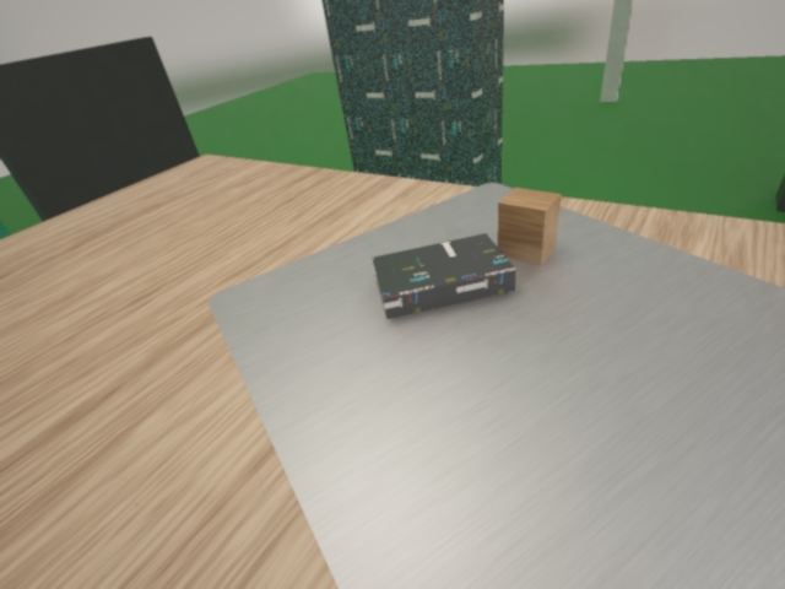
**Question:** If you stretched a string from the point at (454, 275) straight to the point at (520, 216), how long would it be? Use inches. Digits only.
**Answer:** 2.9

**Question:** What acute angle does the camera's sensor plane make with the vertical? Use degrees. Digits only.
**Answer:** 36

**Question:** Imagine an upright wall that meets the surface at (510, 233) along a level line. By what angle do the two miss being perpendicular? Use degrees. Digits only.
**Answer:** 90

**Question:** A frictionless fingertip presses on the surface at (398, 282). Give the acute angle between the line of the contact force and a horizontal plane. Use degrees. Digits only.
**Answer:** 90

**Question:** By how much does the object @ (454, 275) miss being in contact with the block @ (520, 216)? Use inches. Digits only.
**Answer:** 0.3

